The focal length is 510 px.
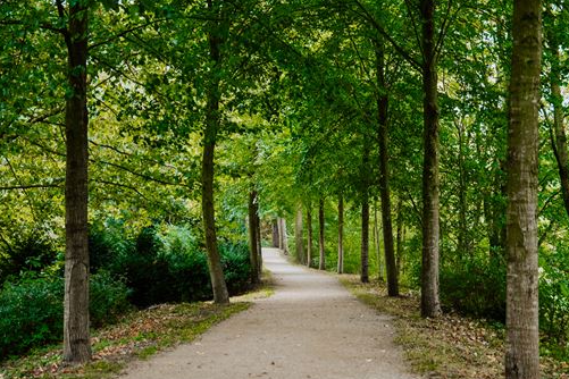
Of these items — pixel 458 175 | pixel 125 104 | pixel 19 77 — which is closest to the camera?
pixel 19 77

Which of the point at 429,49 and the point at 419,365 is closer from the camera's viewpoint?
the point at 419,365

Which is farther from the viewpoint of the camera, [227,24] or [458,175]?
[458,175]

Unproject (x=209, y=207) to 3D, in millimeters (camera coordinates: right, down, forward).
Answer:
(-2017, 484, 13877)

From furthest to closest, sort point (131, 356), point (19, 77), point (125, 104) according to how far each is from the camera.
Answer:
point (125, 104), point (131, 356), point (19, 77)

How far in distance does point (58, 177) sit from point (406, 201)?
12.6 metres

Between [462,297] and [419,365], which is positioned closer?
[419,365]

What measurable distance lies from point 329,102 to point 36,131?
5553 mm

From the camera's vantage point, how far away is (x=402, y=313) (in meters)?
11.9

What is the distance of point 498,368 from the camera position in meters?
6.83

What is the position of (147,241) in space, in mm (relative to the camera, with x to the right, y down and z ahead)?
(-4865, 1848, 18272)

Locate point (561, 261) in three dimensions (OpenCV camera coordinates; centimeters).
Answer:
(452, 118, 802)

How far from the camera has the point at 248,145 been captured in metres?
20.7

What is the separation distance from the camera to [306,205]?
90.5ft

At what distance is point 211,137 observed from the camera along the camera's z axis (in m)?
11.0

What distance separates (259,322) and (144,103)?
5.28m

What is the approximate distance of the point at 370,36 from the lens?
12527mm

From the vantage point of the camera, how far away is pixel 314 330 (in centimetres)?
1023

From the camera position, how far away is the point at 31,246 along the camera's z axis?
47.1 feet

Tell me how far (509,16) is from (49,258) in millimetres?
13348

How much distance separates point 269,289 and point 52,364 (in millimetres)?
12665

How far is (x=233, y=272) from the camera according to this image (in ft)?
66.6

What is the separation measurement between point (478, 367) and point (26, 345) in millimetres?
9164
